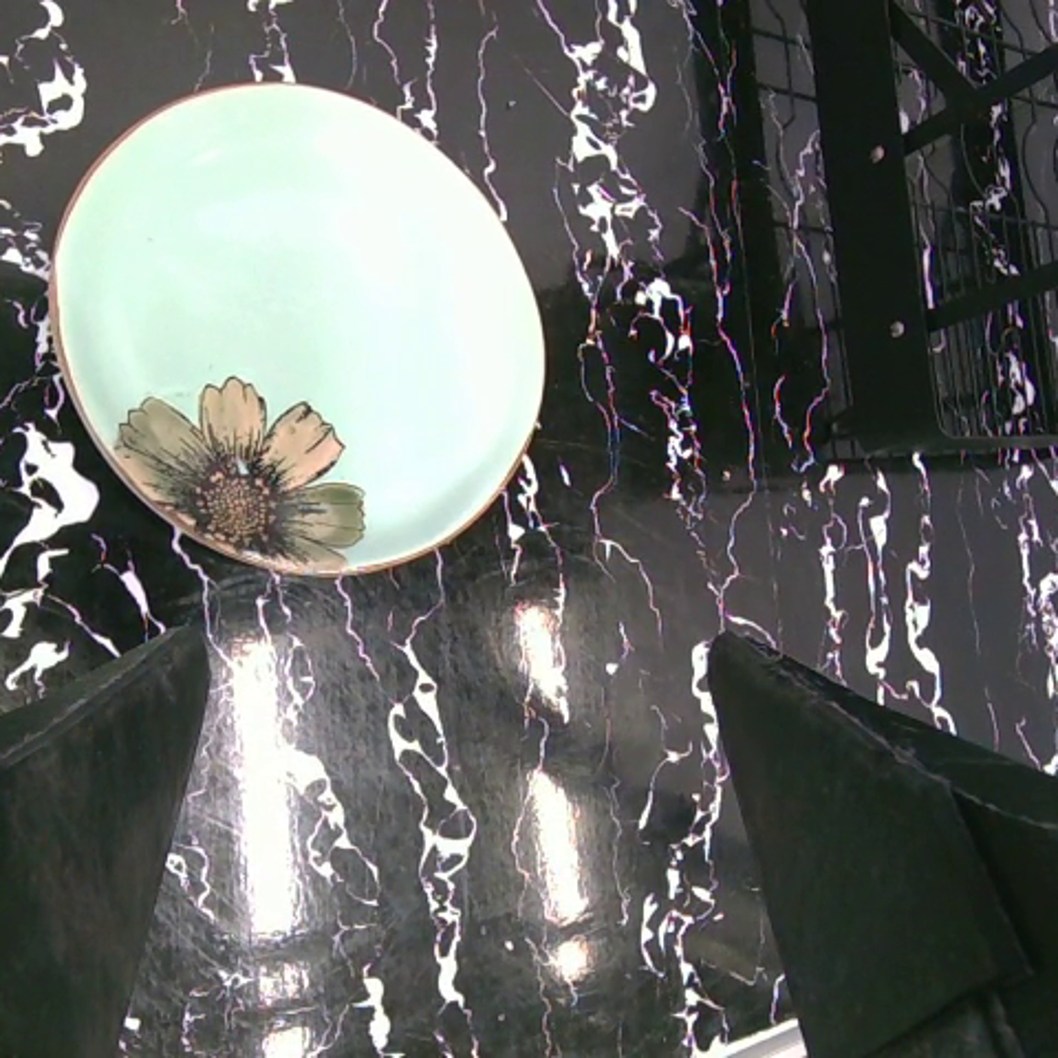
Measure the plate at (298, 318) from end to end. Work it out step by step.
True size: about 19.6 cm
Opposite edges: (111, 146), (479, 513)
Size in the image = sqrt((479 - 111)^2 + (513 - 146)^2) = 520 px
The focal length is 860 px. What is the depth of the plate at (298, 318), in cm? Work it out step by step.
Depth = focal length * true size / size in the image = 860 * 19.6 / 520 = 32.4 cm
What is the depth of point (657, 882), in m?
0.417
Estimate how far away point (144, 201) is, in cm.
31.8
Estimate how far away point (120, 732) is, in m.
0.109
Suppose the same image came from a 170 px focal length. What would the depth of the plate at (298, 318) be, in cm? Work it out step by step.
Depth = focal length * true size / size in the image = 170 * 19.6 / 520 = 6.4 cm
